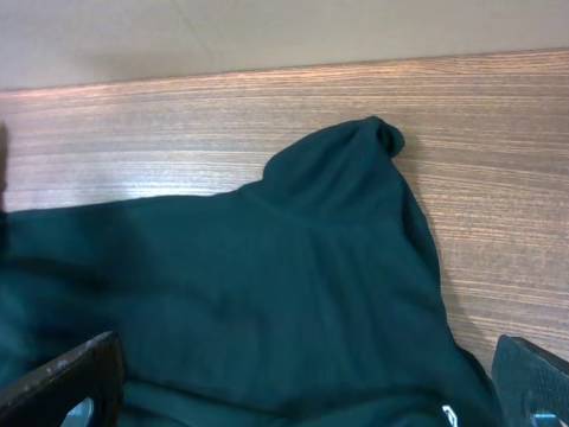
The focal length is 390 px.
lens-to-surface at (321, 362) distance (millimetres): 308
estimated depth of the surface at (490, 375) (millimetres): 268
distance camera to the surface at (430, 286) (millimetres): 292
